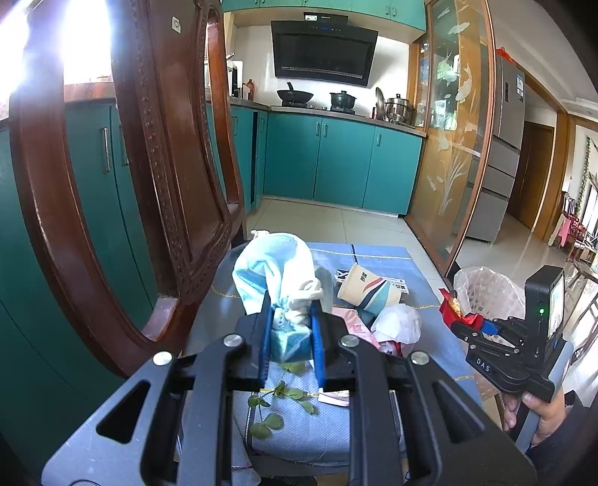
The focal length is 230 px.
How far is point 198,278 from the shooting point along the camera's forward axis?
26.7cm

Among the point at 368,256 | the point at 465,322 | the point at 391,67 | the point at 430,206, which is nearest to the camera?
the point at 465,322

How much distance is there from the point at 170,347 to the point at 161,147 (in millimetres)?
199

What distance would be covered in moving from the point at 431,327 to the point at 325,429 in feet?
0.779

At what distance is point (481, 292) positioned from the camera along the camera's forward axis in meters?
0.380

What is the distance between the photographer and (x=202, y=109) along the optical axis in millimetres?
280

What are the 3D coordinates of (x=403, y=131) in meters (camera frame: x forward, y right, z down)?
(1.529, 0.909, -0.875)

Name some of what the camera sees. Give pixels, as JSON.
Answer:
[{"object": "crumpled blue-and-white face mask", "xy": [273, 269]}]

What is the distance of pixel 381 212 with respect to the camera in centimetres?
189.5

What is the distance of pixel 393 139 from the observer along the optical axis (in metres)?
1.576

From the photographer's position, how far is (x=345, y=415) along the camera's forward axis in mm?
198

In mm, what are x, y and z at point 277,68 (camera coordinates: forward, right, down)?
(1765, -121, -1663)

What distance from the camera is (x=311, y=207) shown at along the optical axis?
1.881 meters

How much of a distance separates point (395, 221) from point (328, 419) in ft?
6.229

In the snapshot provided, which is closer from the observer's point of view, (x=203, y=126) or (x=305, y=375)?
(x=305, y=375)

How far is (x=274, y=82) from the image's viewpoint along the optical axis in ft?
6.225

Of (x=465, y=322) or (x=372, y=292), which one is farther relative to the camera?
(x=372, y=292)

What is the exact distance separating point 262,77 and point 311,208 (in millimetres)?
1454
